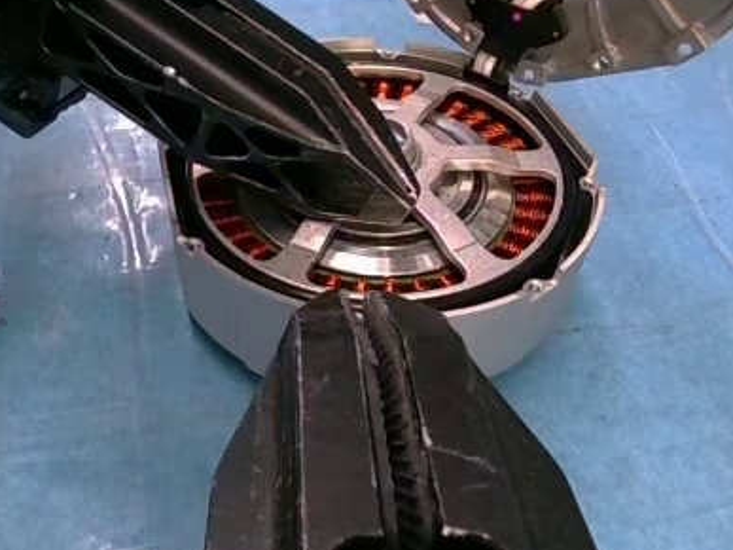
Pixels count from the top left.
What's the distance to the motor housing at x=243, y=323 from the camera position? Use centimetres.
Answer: 14.3 centimetres
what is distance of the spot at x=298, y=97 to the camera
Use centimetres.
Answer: 13.0 centimetres
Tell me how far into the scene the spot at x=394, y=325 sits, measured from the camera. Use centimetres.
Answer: 8.5 centimetres
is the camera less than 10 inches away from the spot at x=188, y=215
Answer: yes
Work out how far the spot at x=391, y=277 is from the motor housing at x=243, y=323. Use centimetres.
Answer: 3.0 centimetres
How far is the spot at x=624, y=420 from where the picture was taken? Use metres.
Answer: 0.161 metres
